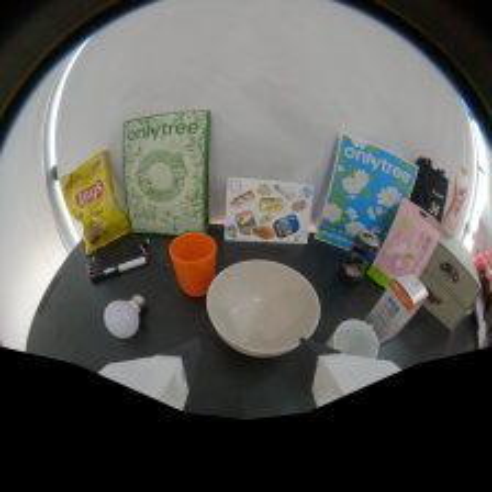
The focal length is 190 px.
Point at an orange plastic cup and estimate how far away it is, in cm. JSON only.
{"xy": [194, 255], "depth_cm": 33.8}
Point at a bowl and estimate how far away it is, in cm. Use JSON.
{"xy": [260, 308], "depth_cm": 30.4}
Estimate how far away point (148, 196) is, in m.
0.393
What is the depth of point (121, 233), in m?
0.426
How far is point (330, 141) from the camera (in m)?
0.347
